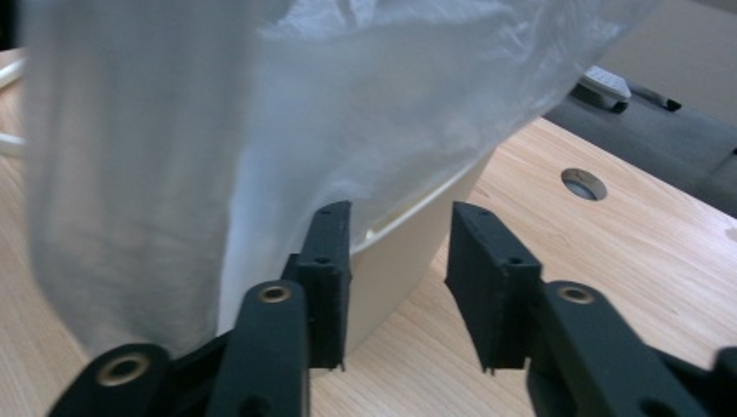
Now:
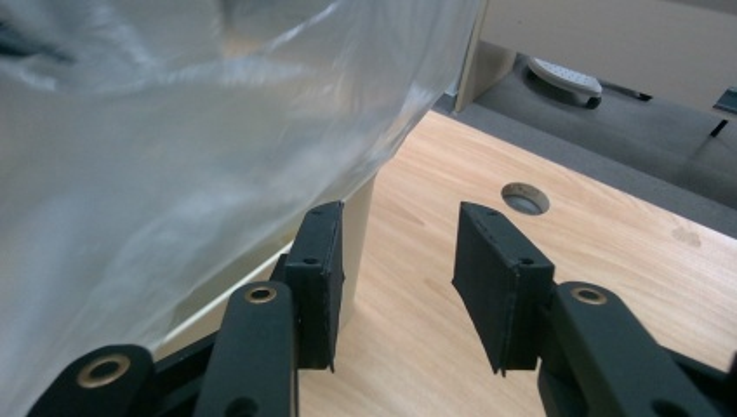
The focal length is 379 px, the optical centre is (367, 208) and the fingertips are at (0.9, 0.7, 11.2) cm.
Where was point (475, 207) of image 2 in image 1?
[699, 122]
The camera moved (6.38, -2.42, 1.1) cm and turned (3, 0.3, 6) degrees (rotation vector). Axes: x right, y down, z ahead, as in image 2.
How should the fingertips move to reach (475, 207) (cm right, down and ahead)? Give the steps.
In image 1: (699, 122)
Lens distortion: small
With the camera's turn undone = (699, 122) rotated by (-3, -0.3, -6) degrees = (682, 110)
Shift in x = 682 - 475 = 207 px
Pixels from centre = 682 - 367 = 315 px
Depth = (focal length * move right - pixels from centre * move ahead) / shift = (379 * 6.38 - 315 * 1.1) / 207 = (2418.02 - 346.5) / 207 = 2071.52 / 207 = 10.0 cm
Right of the camera = (x - centre x) * depth / focal length = (475 - 367) * 10.0 / 379 = 2.8 cm
Down from the camera = (y - centre y) * depth / focal length = (207 - 208) * 10.0 / 379 = 0.0 cm
Offset = (right, down, depth) - fingertips = (2.8, 0.0, 10.0) - (0.9, 0.7, 11.2) = (1.9, -0.7, -1.2) cm
Would the fingertips close on that exact spot? maybe
